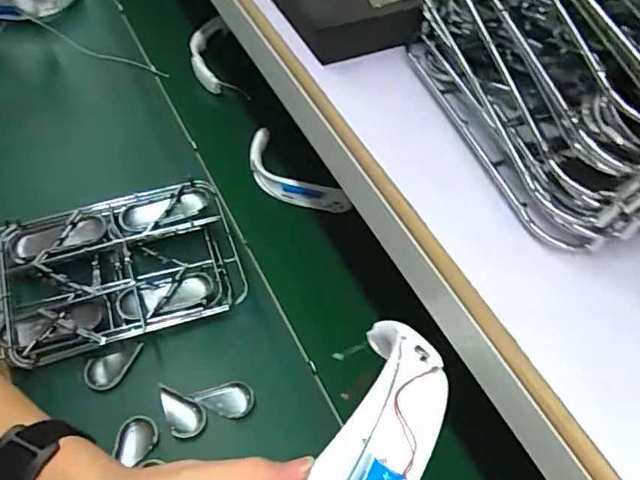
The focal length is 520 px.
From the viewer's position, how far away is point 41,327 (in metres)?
0.701

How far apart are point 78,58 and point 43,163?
0.894 ft

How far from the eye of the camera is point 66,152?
1.196 m

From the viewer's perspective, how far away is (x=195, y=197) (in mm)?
811

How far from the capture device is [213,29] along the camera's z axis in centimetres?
114.8

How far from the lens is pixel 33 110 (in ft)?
3.776

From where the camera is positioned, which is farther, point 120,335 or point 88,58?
point 88,58

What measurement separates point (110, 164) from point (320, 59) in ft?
3.022

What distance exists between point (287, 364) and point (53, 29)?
897mm

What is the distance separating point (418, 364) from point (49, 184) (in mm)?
1157

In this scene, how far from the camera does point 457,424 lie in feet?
2.580

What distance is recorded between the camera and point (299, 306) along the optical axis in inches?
40.88

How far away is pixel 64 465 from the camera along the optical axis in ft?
0.910

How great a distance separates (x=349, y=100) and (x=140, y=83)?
798 millimetres

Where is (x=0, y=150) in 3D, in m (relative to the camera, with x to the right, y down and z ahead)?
(-0.753, -0.211, 1.176)

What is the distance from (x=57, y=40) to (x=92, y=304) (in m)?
0.670

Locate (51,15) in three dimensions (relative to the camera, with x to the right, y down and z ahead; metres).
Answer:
(-0.599, -0.500, 1.122)

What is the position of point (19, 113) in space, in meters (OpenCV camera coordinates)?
(-0.692, -0.292, 1.151)

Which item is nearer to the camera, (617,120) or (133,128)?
(617,120)

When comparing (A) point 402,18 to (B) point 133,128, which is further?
(B) point 133,128

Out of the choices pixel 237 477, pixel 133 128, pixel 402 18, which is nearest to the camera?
pixel 237 477

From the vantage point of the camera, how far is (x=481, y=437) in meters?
0.777

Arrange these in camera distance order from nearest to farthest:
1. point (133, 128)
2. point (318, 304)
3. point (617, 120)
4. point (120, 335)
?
point (617, 120) → point (120, 335) → point (318, 304) → point (133, 128)
